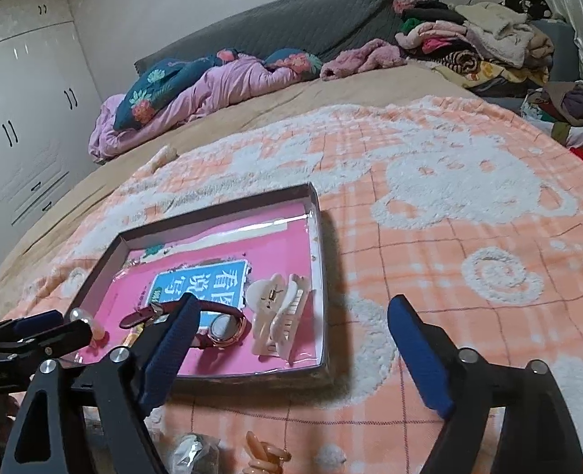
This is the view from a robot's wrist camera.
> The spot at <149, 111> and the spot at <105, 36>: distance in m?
roughly 1.71 meters
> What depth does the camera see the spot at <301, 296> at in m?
roughly 0.20 meters
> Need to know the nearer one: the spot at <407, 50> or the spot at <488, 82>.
the spot at <488, 82>
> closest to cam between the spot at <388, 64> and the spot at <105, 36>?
the spot at <388, 64>
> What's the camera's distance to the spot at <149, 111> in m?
roughly 1.28 meters
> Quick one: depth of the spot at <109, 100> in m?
roughly 1.41 meters
